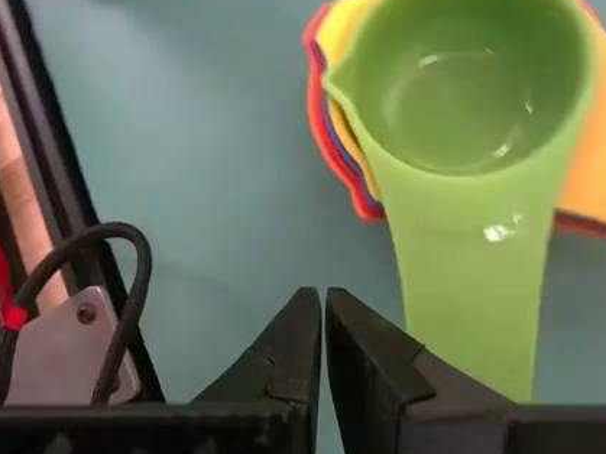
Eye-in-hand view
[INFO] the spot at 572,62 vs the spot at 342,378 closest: spot at 342,378
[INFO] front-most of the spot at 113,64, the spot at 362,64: spot at 362,64
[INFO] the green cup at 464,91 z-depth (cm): 14.3
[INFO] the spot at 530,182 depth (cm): 12.3
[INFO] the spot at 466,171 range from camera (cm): 13.2
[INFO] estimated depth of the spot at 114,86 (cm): 23.1
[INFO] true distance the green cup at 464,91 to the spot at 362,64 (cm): 3.2
